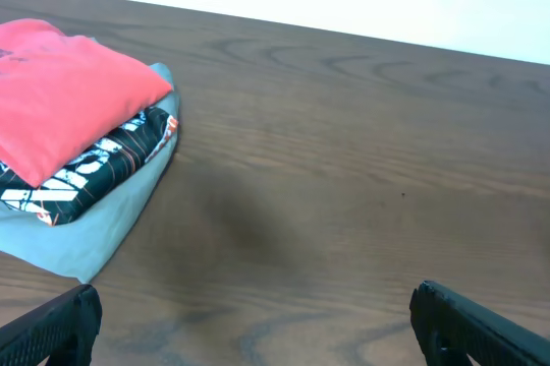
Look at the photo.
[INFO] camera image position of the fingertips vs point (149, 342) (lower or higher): higher
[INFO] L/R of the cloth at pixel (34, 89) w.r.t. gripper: left
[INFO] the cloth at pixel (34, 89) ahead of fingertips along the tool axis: 266 millimeters
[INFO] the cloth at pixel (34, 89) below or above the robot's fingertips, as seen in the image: above
